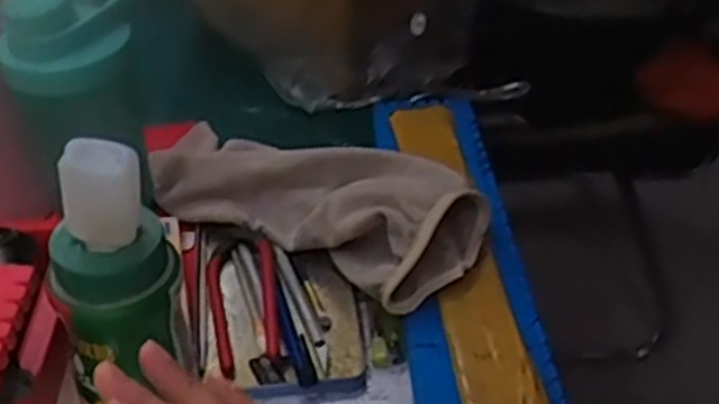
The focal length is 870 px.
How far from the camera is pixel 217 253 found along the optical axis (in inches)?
23.44

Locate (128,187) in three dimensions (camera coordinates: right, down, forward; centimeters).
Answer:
(-10.2, -0.6, 37.5)

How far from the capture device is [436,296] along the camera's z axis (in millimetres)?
519

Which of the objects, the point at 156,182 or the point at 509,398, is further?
the point at 156,182

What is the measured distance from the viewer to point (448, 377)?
19.12 inches

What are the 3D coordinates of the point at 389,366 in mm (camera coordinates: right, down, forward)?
(18, 99, 518)

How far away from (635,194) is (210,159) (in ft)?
2.084

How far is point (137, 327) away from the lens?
0.411m

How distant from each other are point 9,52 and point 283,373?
0.259 meters

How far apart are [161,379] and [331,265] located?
242 mm

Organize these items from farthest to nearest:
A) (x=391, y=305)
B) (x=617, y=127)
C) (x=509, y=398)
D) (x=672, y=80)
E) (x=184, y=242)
(x=617, y=127) > (x=672, y=80) > (x=184, y=242) > (x=391, y=305) > (x=509, y=398)

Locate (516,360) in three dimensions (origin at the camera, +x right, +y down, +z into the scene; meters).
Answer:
(0.086, 0.088, 0.482)

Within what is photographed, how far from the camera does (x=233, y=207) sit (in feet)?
1.942

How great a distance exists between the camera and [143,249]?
395 mm

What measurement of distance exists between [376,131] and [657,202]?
21.47 inches

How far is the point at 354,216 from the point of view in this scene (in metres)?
0.538

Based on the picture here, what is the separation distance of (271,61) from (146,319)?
0.338 meters

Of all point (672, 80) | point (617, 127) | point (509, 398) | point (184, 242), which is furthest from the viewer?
point (617, 127)

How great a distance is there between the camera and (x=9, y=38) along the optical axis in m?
0.516

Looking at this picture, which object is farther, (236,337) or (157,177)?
(157,177)

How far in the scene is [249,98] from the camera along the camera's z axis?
2.354 ft

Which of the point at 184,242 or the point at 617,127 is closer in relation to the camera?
the point at 184,242

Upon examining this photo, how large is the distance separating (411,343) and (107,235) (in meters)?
0.197
